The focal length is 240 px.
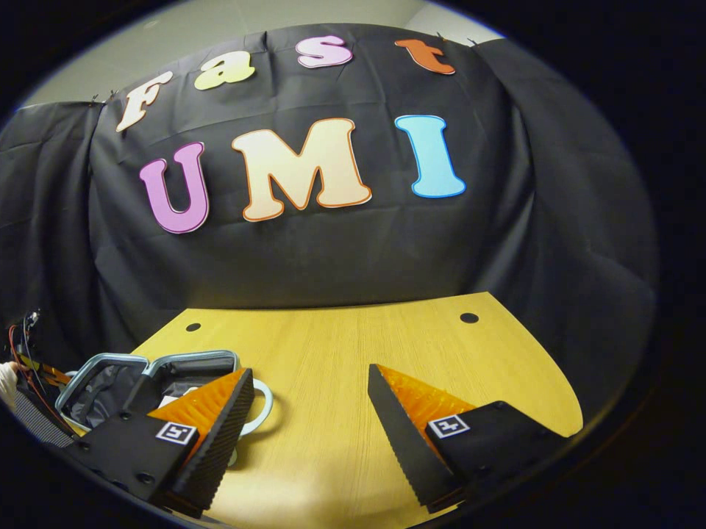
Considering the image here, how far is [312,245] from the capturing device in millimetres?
665

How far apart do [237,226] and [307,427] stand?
62.6cm

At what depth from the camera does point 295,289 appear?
2.336 feet

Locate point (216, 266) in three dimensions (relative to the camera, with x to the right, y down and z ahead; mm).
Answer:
(-440, 4, 662)

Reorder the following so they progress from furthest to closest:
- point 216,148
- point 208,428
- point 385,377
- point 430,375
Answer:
point 216,148, point 430,375, point 385,377, point 208,428

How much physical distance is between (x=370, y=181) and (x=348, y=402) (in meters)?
0.619

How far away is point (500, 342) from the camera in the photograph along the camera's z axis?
0.491m

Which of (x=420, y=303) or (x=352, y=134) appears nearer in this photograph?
(x=352, y=134)

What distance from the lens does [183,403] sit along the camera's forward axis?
74mm

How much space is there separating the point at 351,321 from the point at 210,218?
56.6 centimetres

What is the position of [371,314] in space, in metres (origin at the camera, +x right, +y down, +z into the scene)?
(0.059, 0.172, 0.705)

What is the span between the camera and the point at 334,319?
2.264ft

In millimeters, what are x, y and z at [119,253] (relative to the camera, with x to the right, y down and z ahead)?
(-944, -65, 589)

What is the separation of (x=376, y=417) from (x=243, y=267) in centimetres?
60.6

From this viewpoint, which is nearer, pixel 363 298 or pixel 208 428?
pixel 208 428

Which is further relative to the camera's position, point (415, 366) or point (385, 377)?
point (415, 366)

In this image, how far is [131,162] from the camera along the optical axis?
0.485 m

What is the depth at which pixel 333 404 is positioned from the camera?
1.240 feet

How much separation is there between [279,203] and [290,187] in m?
0.062

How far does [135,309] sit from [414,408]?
1145mm

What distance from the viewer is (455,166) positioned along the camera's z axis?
60.9 cm

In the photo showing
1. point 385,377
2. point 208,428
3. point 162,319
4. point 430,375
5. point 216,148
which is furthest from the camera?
point 162,319

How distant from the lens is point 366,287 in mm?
722
